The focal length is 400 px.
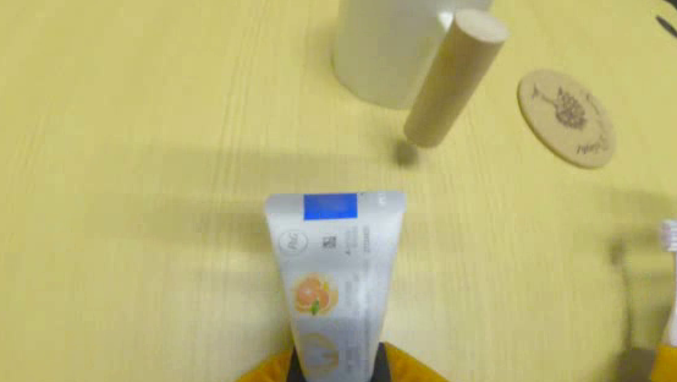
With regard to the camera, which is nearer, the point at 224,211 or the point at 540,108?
the point at 224,211

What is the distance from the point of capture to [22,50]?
0.613 feet

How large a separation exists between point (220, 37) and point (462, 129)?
0.15 metres

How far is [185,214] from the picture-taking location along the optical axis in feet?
0.53

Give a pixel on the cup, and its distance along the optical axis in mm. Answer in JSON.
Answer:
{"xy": [406, 12], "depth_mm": 137}

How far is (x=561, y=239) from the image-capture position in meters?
0.18

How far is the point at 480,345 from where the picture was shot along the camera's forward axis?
15.4cm

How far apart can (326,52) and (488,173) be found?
0.386 feet

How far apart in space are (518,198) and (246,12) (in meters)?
0.20

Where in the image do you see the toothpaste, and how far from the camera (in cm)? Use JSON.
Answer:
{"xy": [331, 282], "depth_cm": 9.7}

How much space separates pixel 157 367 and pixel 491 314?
0.15 meters

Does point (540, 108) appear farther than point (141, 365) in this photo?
Yes

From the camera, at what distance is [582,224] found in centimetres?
18.8

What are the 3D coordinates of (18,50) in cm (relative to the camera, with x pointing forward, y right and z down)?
(18.7, -22.3, -11.1)

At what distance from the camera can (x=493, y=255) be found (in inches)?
6.83

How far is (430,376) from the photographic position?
10.8cm

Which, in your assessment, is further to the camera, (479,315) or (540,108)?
(540,108)

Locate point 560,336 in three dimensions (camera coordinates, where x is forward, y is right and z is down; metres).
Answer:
(0.160, 0.111, 0.082)

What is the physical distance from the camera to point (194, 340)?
14.1 centimetres
